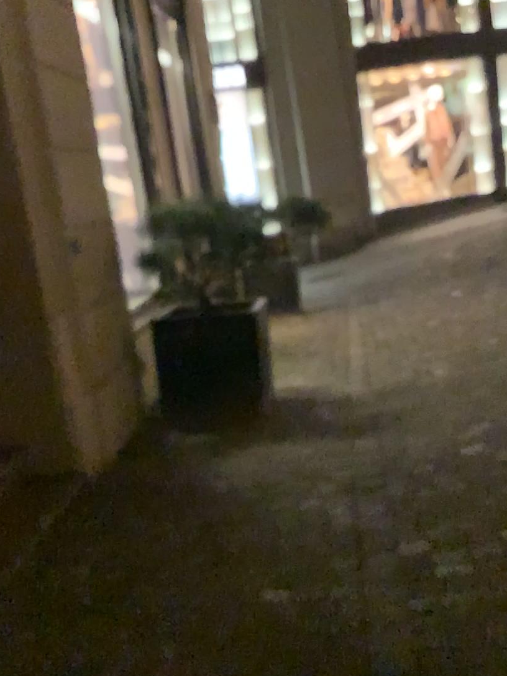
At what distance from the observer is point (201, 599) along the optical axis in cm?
308

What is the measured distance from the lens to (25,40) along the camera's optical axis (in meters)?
4.61

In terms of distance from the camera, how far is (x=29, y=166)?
4.57m

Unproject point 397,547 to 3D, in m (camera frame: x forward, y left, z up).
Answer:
(3.28, -0.47, -0.69)

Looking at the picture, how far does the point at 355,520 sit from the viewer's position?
142 inches

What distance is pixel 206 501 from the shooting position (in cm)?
403

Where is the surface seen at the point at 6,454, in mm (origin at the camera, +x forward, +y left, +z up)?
(4574, 1124, -531)

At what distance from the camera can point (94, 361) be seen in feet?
16.1

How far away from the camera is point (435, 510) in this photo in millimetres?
3563

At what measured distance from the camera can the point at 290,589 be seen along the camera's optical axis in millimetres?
3076

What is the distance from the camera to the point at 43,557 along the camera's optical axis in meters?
3.58
